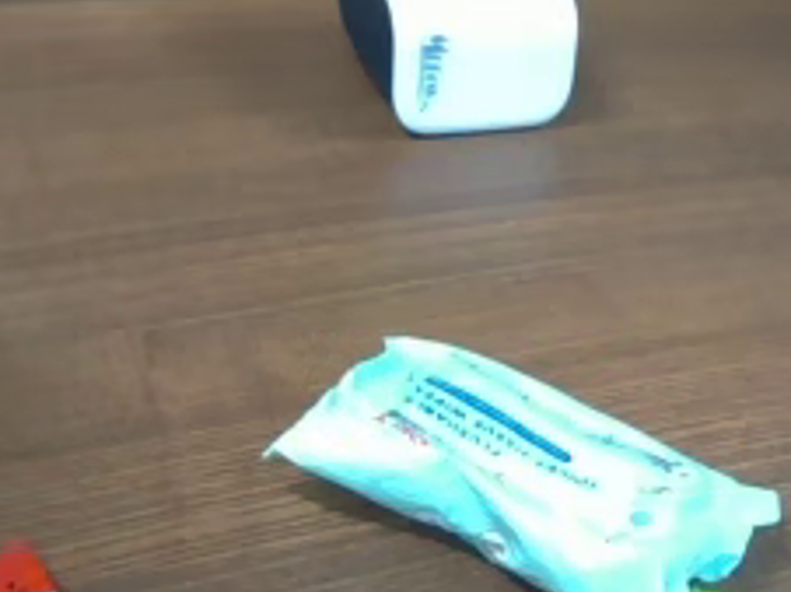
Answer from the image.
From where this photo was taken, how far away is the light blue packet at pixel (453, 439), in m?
Approximately 0.322 metres.
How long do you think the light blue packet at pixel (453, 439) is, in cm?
Approximately 12.0 centimetres.
